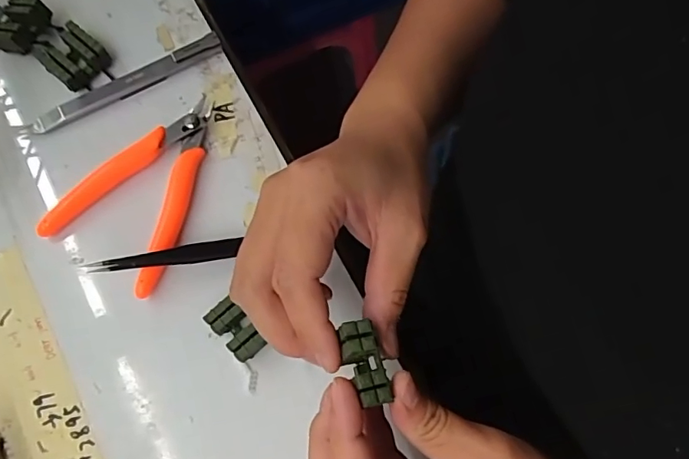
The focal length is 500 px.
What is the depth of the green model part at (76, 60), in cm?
31.5
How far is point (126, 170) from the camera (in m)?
0.293
